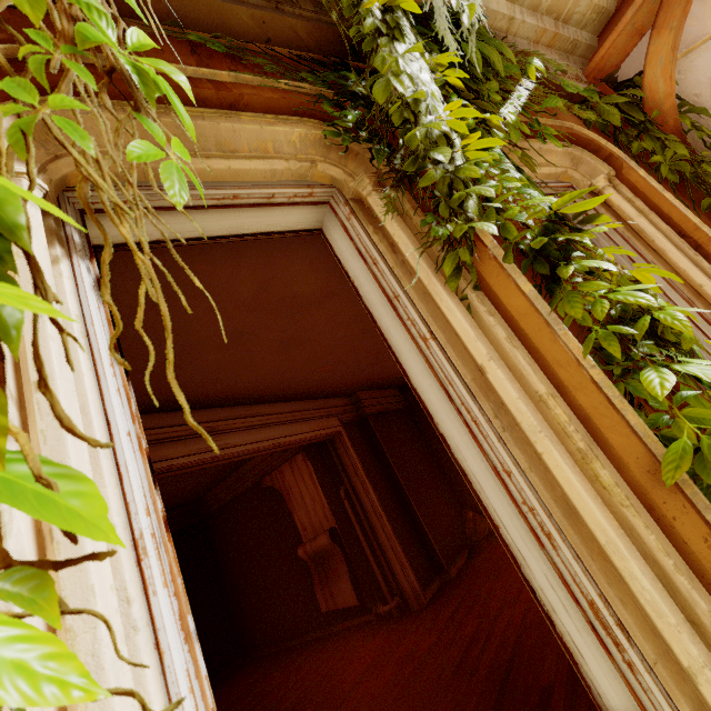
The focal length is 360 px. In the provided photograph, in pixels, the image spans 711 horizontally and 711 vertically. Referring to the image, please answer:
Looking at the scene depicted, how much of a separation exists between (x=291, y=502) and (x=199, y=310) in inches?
231

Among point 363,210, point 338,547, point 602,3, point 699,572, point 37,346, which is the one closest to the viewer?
point 37,346

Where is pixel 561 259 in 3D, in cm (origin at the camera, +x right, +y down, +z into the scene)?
(82, -38, 141)

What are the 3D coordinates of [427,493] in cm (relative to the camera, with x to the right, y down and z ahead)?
(150, 290, 746)

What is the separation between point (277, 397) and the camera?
5.77 meters

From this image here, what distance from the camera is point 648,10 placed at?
2.80 m

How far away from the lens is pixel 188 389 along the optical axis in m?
4.22

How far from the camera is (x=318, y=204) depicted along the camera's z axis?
5.88 feet

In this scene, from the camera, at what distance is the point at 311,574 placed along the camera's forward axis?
288 inches

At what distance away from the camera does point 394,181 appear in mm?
1454

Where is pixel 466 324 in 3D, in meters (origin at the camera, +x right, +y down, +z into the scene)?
(0.43, -0.12, 1.38)

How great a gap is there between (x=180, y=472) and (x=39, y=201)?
4.55m

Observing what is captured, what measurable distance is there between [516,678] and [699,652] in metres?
2.84

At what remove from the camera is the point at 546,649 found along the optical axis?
3.19m

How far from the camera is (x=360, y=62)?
78.5 inches

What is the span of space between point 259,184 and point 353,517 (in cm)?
623

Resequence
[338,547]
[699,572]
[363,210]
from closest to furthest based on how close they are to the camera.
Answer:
1. [699,572]
2. [363,210]
3. [338,547]

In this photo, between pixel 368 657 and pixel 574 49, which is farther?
pixel 368 657

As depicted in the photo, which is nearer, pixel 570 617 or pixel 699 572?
pixel 699 572

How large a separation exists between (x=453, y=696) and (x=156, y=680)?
374 centimetres

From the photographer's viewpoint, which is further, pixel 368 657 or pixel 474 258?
pixel 368 657

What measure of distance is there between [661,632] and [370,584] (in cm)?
650

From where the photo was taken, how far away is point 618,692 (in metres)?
1.11
